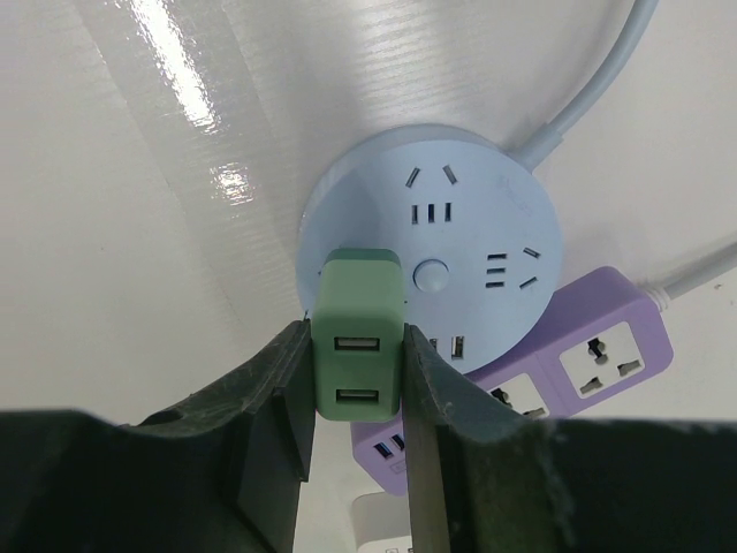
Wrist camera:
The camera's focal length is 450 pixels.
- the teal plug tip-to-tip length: 0.061 m
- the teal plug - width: 0.026 m
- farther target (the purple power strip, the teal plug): the purple power strip
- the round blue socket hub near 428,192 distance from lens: 0.164 m
